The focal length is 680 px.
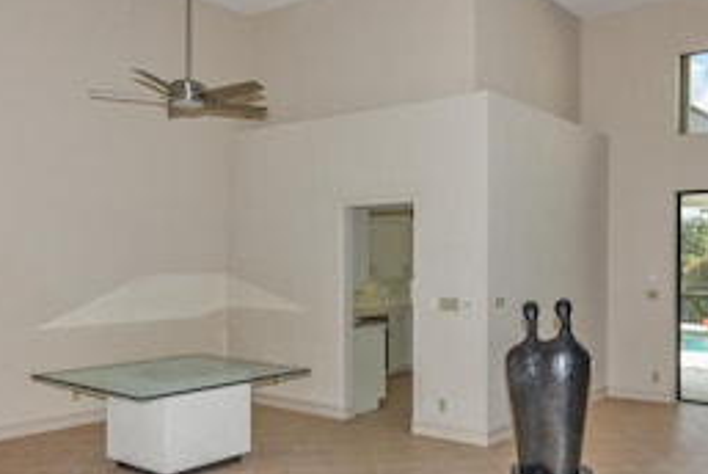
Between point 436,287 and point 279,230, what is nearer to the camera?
point 436,287

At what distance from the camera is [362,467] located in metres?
5.00

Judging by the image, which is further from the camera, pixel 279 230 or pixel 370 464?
pixel 279 230

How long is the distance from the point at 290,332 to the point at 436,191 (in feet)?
7.19

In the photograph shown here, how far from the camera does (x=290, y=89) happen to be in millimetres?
7412

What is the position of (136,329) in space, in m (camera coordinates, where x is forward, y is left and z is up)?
(6.78, 2.04, -0.91)

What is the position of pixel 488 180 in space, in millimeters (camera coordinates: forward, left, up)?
(5519, -1130, 444)

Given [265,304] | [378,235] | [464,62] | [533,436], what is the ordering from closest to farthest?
[533,436], [464,62], [265,304], [378,235]

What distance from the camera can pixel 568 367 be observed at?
3049 mm

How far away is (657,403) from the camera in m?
6.90

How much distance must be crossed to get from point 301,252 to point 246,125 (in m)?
1.65

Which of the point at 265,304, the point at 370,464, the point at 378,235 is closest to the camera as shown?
the point at 370,464

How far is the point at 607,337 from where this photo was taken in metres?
7.32

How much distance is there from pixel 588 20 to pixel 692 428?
14.9ft

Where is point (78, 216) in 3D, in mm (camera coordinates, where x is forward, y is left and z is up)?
(6402, 2404, 157)

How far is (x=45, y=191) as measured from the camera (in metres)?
6.21

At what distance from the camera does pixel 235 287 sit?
7417 mm

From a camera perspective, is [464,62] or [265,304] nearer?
[464,62]

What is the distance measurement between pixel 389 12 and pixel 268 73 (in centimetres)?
170

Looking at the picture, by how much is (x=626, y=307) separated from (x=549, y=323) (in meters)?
1.40

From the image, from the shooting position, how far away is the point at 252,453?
17.7 ft

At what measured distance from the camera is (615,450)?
5.25 m

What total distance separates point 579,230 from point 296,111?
3.20 metres
